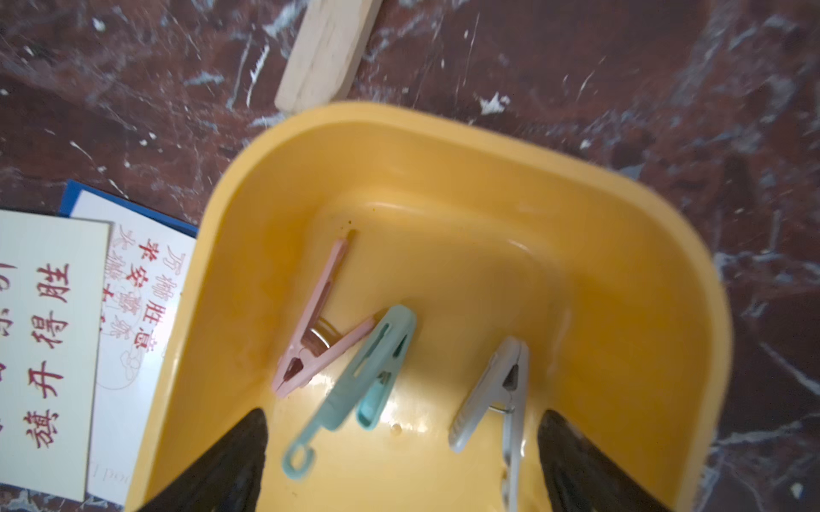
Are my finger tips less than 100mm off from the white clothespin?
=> Yes.
